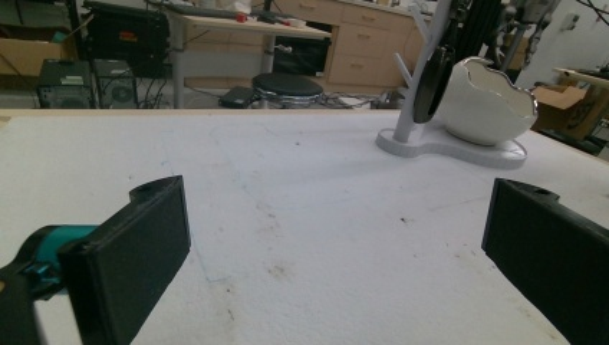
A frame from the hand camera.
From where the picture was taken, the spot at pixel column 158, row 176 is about 26.9 centimetres away.
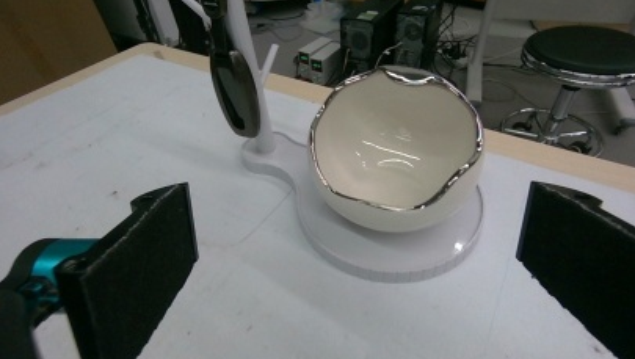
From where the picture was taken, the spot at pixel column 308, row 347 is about 23.6 centimetres away.
